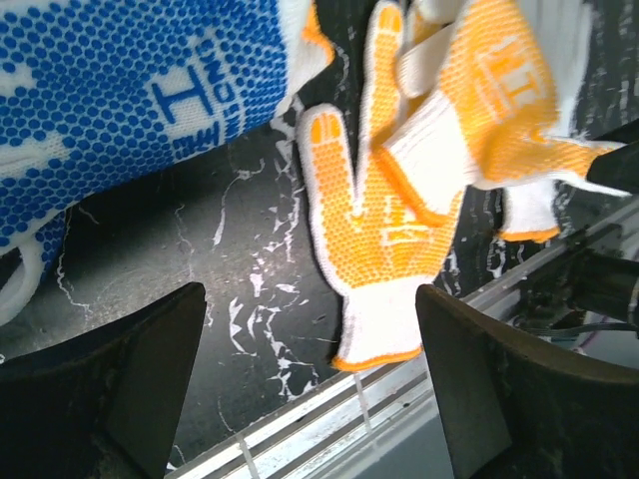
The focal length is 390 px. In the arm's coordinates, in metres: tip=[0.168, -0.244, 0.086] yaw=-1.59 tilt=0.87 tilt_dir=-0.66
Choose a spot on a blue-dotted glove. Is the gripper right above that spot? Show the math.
Blue-dotted glove: at (121, 89)
Spot straight below the gripper: (231, 254)
Gap right in the picture ~ -0.054 m
Gap up in the picture ~ 0.074 m
Picture right, in the arm's axes = (cos(yaw), sin(yaw)) = (cos(-1.59), sin(-1.59)) = (-0.019, -1.000)
Picture up, in the arm's axes = (-sin(yaw), cos(yaw)) = (1.000, -0.019)
Move = gap right * picture right + gap up * picture up = -0.054 * (-0.019, -1.000) + 0.074 * (1.000, -0.019) = (0.075, 0.053) m
Goal = tip + move = (0.168, -0.244) + (0.075, 0.053) = (0.243, -0.191) m
Length of the move = sqrt(0.075**2 + 0.053**2) = 0.092 m
Lined up (within 0.02 m)? 0.092 >= 0.02, so no
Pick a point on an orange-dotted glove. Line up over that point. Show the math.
Orange-dotted glove: at (482, 134)
Spot straight below the gripper: (231, 254)
Gap right in the picture ~ 0.166 m
Gap up in the picture ~ 0.066 m
Picture right, in the arm's axes = (cos(yaw), sin(yaw)) = (cos(-1.59), sin(-1.59)) = (-0.019, -1.000)
Picture up, in the arm's axes = (-sin(yaw), cos(yaw)) = (1.000, -0.019)
Move = gap right * picture right + gap up * picture up = 0.166 * (-0.019, -1.000) + 0.066 * (1.000, -0.019) = (0.063, -0.167) m
Goal = tip + move = (0.168, -0.244) + (0.063, -0.167) = (0.231, -0.411) m
Length of the move = sqrt(0.063**2 + (-0.167)**2) = 0.178 m
Lined up already (within 0.02 m)? 0.178 >= 0.02, so no
